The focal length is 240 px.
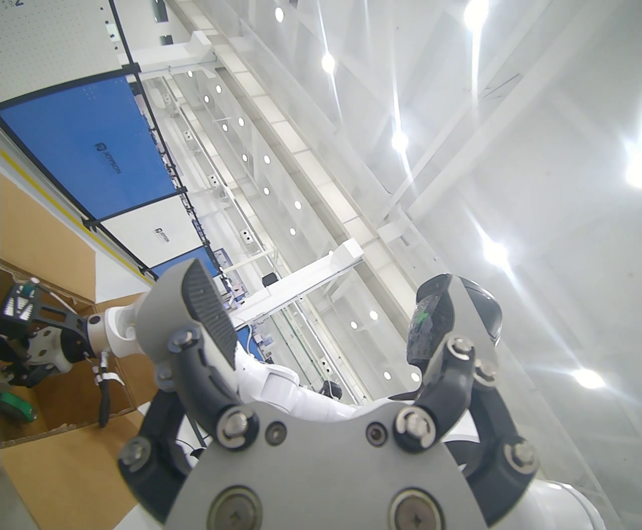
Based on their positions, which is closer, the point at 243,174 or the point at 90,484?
the point at 90,484

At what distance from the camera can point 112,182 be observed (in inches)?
92.01

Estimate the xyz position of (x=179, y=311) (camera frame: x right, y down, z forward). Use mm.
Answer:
(-52, 17, 82)

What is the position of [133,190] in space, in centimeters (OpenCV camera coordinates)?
(-214.3, -81.3, 254.0)

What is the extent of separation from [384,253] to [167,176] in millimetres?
4422

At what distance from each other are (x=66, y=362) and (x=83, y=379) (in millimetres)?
138

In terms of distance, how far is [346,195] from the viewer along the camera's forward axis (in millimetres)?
5938

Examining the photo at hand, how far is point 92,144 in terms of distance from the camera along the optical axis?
1950mm

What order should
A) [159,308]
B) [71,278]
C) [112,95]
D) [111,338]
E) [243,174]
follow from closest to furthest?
[159,308] < [111,338] < [71,278] < [112,95] < [243,174]

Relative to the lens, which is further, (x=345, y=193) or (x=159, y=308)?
(x=345, y=193)

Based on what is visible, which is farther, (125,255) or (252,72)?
(252,72)

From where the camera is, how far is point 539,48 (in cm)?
263.0

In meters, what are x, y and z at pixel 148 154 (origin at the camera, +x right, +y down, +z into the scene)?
(-1.800, -1.104, 2.302)

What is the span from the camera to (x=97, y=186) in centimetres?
229.3

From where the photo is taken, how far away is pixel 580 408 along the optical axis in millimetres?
3789

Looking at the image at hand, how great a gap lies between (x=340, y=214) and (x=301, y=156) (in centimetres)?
181.4

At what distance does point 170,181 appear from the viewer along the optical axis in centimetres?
270.6

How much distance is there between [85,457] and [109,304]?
32.6cm

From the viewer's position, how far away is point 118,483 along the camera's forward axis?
0.859 feet

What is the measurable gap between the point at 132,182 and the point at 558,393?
7.265 meters

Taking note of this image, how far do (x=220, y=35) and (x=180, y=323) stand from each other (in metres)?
9.341

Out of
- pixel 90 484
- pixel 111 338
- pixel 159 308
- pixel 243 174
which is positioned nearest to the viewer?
pixel 159 308

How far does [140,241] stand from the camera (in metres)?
3.223
